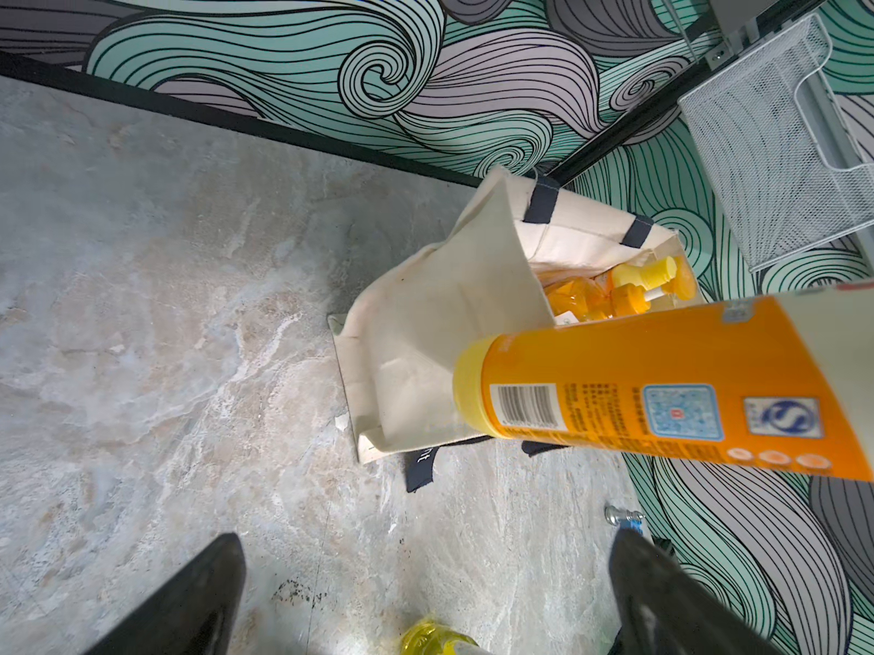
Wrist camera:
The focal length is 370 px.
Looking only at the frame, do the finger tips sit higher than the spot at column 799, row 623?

Yes.

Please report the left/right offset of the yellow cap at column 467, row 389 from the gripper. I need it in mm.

20 millimeters to the right.

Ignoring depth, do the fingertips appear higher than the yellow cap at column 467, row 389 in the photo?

No.

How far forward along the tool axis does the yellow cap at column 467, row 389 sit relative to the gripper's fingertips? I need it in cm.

8.5 centimeters.

